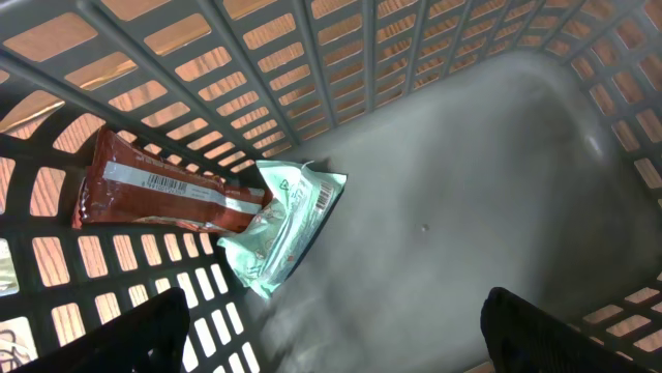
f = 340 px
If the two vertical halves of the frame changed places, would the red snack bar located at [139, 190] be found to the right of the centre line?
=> yes
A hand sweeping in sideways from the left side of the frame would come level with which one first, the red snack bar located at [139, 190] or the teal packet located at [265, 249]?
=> the red snack bar
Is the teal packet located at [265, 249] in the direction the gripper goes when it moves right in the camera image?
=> no
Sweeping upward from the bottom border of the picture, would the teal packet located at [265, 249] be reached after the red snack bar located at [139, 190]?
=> no
